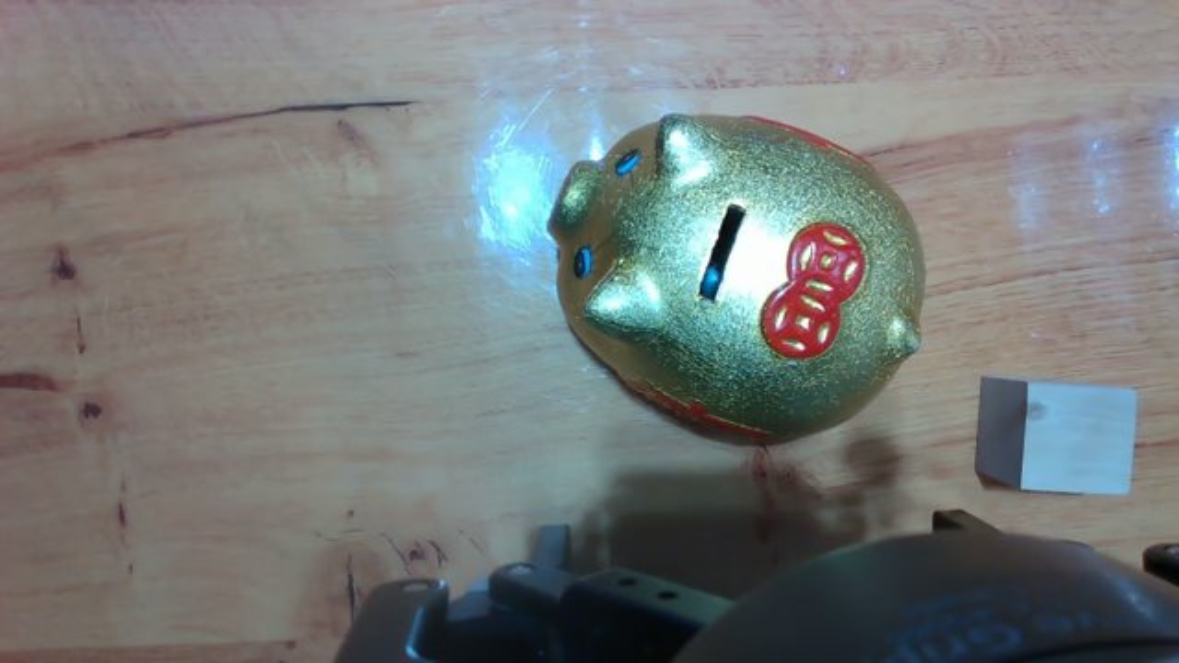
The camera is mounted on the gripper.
### What's the piggy bank at (734, 231)'s width (cm)? Round it.
15

### Let me know the depth of the piggy bank at (734, 231). In cm, please. Round it.
31

